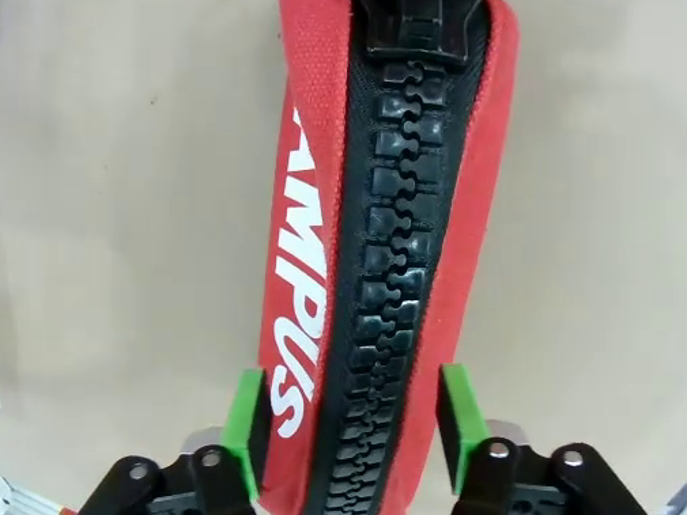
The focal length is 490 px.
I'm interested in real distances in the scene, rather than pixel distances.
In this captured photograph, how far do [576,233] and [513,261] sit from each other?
3.1cm

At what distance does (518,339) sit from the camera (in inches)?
8.88

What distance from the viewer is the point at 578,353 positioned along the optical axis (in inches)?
8.94

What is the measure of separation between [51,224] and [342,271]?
185 mm

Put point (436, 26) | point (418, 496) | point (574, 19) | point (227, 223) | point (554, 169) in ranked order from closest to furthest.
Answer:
point (436, 26) → point (574, 19) → point (554, 169) → point (227, 223) → point (418, 496)

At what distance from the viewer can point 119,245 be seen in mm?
219

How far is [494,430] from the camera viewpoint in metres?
0.116

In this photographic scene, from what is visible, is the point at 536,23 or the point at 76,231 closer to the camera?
the point at 536,23

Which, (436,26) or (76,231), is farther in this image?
(76,231)

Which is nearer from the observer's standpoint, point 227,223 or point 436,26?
point 436,26

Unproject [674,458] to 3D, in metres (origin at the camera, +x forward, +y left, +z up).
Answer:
(0.259, -0.222, -0.137)

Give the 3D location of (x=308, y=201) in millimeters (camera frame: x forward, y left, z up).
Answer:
(169, 12, 19)

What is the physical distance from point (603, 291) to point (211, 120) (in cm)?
19.3

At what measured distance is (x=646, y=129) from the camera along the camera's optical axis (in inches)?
7.03

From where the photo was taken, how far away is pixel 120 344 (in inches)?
9.62

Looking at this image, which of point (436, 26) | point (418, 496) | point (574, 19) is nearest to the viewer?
point (436, 26)

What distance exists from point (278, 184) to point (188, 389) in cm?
13.5

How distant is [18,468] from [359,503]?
0.331 meters

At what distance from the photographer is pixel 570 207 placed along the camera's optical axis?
196 millimetres

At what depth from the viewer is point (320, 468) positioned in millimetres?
133

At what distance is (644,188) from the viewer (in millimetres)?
189

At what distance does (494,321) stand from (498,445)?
0.408 ft

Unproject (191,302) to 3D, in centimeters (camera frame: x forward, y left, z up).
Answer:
(22.9, 7.3, -2.2)
